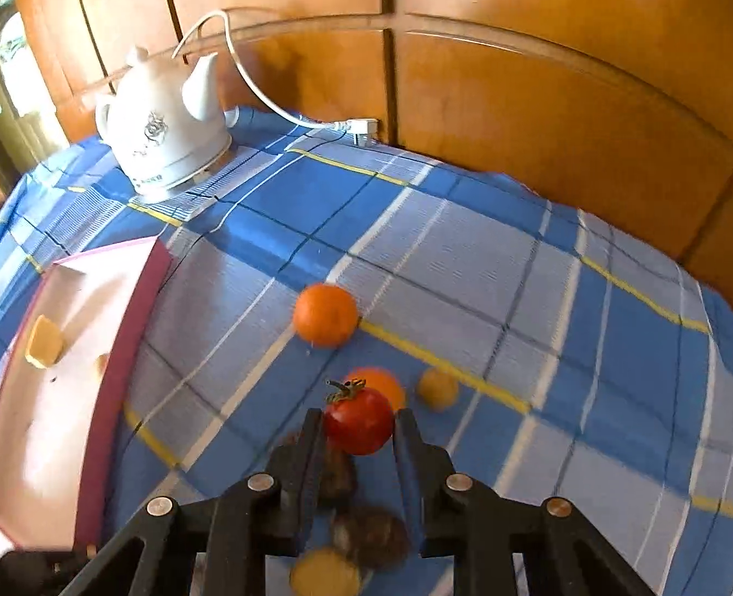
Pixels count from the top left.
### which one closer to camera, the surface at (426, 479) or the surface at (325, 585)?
the surface at (426, 479)

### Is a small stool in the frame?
nope

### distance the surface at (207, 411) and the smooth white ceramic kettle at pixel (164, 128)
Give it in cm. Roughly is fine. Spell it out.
thirty centimetres

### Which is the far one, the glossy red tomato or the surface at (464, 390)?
the surface at (464, 390)

